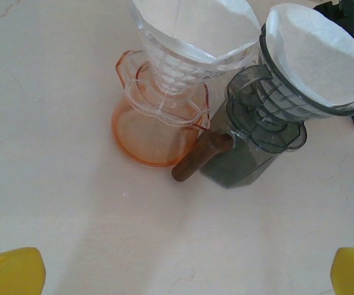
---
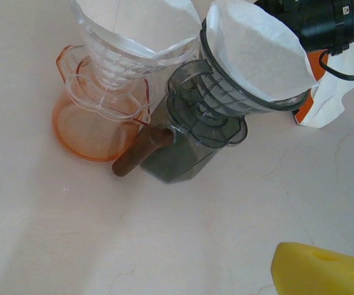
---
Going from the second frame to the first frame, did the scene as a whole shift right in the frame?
Yes.
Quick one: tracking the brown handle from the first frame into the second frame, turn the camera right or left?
Left.
